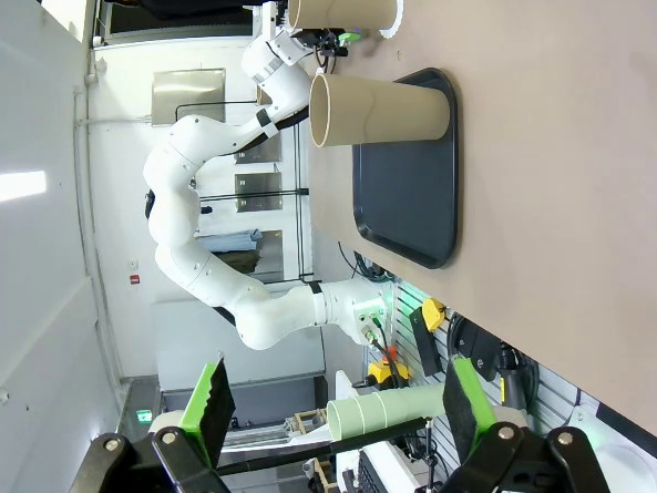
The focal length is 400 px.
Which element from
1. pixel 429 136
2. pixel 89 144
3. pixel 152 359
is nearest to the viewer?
pixel 429 136

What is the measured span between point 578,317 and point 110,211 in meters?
4.57

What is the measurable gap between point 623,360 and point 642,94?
205mm

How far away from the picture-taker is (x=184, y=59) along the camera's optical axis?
3.94 meters

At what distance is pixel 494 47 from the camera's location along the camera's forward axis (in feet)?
1.19

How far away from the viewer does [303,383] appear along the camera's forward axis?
481.5 centimetres

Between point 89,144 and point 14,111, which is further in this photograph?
point 89,144

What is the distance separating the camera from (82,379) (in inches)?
132.37

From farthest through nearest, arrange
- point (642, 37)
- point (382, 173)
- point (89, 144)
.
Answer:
point (89, 144) → point (382, 173) → point (642, 37)

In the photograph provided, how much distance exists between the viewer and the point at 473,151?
0.43m

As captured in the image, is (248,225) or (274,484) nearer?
(274,484)

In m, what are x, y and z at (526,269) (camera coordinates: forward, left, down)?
(0.365, -0.196, 0.022)

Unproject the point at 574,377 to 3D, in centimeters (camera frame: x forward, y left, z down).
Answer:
(30.4, -22.3, 11.7)

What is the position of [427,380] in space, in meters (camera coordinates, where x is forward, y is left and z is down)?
(0.862, -0.224, 0.303)

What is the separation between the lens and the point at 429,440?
2.442 ft

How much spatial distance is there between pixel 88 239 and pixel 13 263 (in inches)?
59.19

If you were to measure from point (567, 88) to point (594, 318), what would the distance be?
0.20m

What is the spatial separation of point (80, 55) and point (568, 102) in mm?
4822

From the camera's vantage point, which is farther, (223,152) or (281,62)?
(223,152)

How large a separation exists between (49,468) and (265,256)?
10.039 ft

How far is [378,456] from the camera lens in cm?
98.5

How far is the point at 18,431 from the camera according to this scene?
202.7cm

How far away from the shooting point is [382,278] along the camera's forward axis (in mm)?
1012
